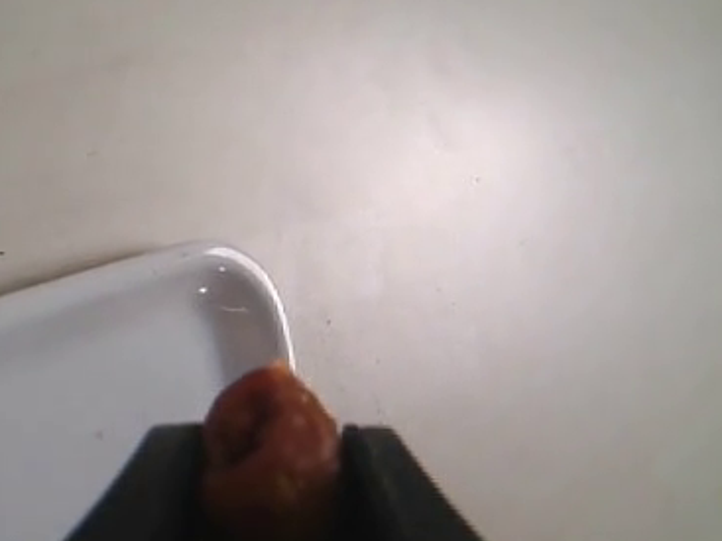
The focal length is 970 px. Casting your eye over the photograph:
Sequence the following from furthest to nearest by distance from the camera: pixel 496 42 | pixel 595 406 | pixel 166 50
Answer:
pixel 595 406 > pixel 496 42 > pixel 166 50

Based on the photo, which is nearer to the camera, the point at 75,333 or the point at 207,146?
the point at 75,333

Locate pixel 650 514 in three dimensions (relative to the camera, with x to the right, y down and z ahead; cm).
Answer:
(14.0, 11.9, 49.6)

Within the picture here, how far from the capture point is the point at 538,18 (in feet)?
1.408

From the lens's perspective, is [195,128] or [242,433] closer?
[242,433]

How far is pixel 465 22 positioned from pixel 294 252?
0.140 meters

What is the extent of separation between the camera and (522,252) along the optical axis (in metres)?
0.408

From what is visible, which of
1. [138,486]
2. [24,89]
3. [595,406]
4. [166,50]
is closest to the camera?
[138,486]

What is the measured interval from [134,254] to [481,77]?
0.633ft

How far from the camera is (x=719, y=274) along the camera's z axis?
1.957 feet

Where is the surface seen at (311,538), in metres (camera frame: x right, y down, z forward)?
(-0.005, 0.028, 0.104)

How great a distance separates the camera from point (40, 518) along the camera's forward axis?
0.709 ft

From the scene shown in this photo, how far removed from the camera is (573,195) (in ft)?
1.472

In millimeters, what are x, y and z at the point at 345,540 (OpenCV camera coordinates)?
(-2, 30, 110)

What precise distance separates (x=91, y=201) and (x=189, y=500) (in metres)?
0.145

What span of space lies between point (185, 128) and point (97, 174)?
0.111 feet

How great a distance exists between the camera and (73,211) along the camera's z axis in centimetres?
22.9

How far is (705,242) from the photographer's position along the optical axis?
58.1 cm

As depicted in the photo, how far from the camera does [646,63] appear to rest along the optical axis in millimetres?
525

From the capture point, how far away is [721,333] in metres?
0.594

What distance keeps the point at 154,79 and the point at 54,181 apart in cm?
4.4

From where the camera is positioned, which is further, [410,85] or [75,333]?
[410,85]

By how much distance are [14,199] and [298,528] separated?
14.1cm
